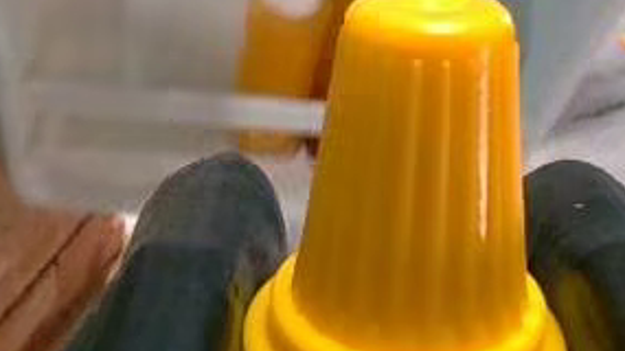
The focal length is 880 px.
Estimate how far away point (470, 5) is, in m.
0.070
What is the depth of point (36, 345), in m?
0.781
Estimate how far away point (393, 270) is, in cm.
6.5
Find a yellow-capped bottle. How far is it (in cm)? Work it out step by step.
Pixel: (402, 338)
Endpoints: (252, 304), (555, 322)
Apparent size = sqrt((555 - 252)^2 + (322 - 304)^2) = 304 px
Actual size: about 2.5 cm
Depth = focal length * actual size / apparent size = 880 * 2.5 / 304 = 7.2 cm
